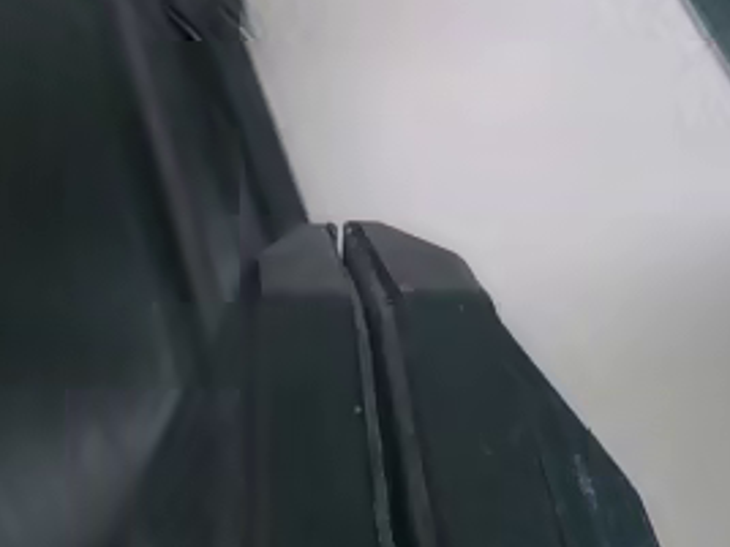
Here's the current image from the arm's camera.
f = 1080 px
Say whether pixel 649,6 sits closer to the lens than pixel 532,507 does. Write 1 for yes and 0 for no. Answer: 0
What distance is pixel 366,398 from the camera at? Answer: 7 centimeters
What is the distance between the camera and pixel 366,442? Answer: 6 centimeters
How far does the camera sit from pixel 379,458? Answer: 6 centimeters
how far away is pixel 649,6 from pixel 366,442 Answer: 20 centimeters
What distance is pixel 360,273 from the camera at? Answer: 8 centimeters
